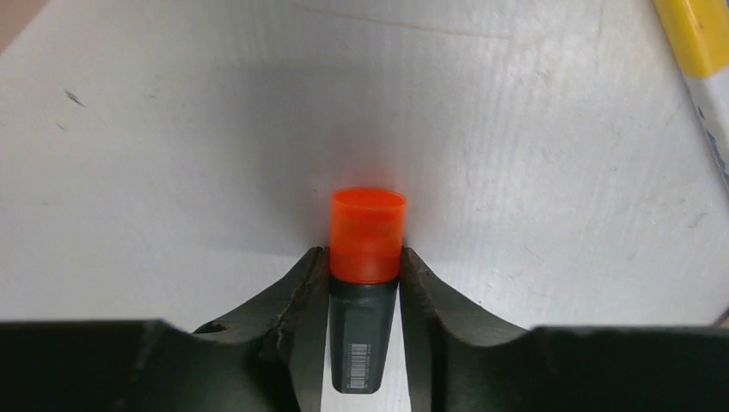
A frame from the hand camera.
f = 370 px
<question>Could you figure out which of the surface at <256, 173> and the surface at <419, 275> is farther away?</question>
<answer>The surface at <256, 173>.</answer>
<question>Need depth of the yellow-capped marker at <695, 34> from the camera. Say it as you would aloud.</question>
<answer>Ten centimetres.</answer>
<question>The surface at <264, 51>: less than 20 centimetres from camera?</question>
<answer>Yes.</answer>
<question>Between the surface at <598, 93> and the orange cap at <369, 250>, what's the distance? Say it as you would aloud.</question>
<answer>Nine centimetres.</answer>
